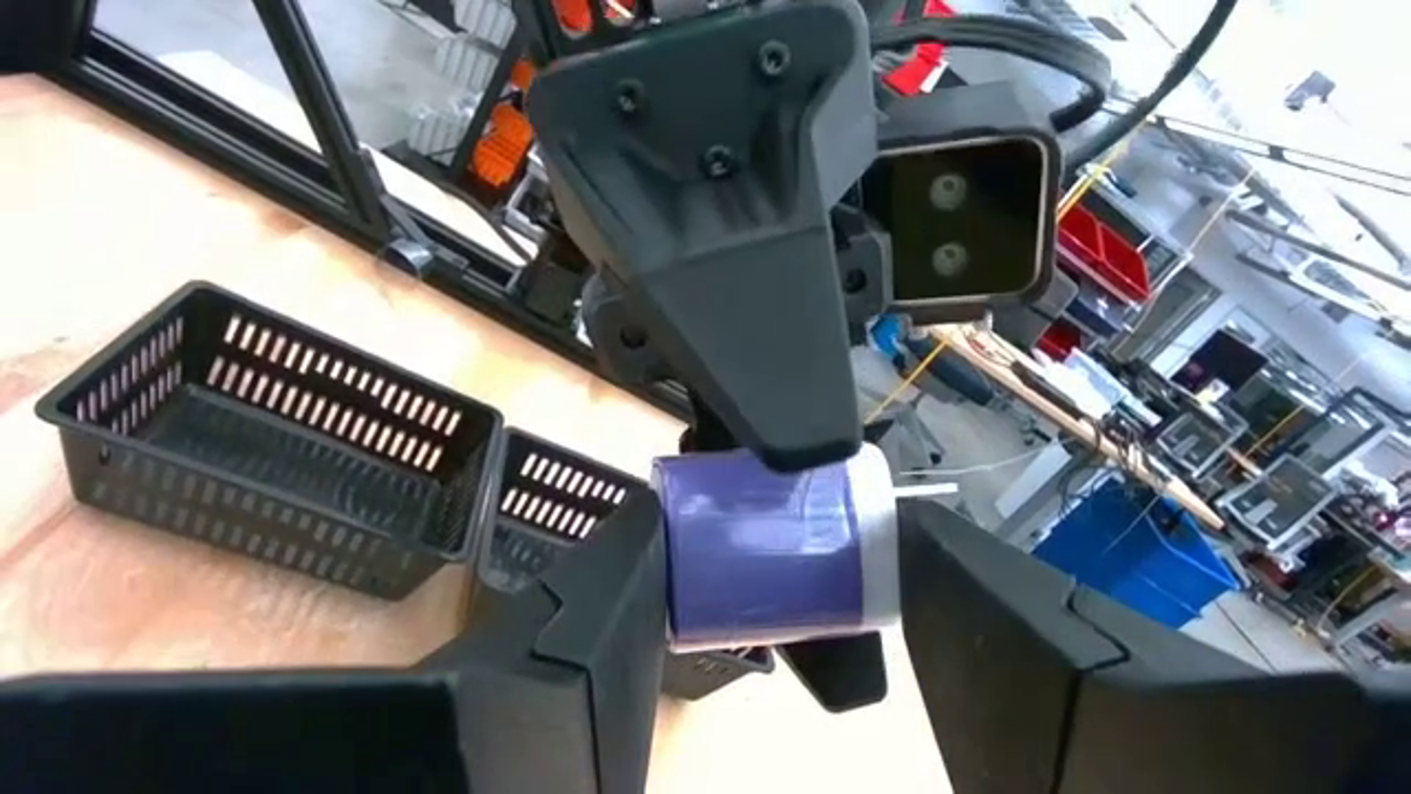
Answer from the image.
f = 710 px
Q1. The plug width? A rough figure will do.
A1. 3 centimeters

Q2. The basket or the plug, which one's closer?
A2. the plug

